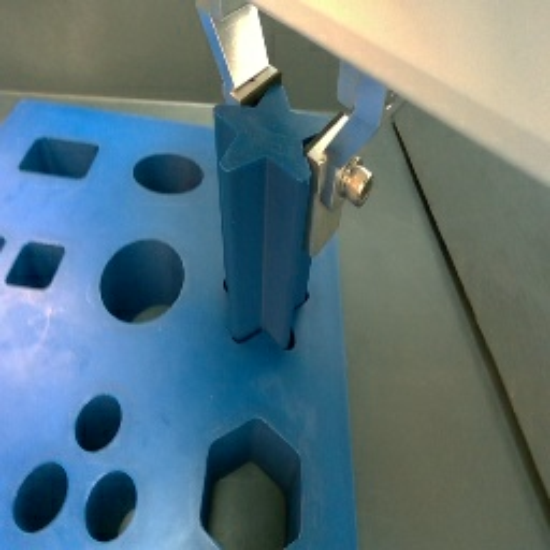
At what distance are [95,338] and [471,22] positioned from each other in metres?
0.16

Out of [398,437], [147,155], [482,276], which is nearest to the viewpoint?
[398,437]

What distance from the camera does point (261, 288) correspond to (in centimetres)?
14.6

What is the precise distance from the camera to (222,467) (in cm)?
16.1

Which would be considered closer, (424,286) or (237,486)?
(237,486)

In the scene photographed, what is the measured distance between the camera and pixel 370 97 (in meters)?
0.10

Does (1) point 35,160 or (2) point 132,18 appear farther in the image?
(2) point 132,18

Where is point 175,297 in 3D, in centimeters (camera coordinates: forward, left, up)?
(21.2, 5.9, -1.1)

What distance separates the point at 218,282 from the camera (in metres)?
0.18

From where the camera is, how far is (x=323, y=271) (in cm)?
19.3

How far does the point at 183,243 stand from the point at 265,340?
0.07 m

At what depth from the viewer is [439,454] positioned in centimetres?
20.0

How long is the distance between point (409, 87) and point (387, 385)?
0.18 metres

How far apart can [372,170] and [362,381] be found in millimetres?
175

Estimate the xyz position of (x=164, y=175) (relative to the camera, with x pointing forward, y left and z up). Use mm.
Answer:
(239, 75, 53)

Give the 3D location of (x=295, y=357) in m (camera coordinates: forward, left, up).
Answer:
(0.164, -0.013, -0.030)

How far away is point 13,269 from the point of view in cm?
17.2

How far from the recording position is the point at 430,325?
24.6cm

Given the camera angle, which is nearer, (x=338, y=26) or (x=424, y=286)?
(x=338, y=26)

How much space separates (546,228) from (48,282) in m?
0.33

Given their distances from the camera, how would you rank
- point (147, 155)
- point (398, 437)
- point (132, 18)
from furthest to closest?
point (132, 18) → point (147, 155) → point (398, 437)

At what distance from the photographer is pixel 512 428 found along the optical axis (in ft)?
0.70

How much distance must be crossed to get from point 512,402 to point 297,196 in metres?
0.20
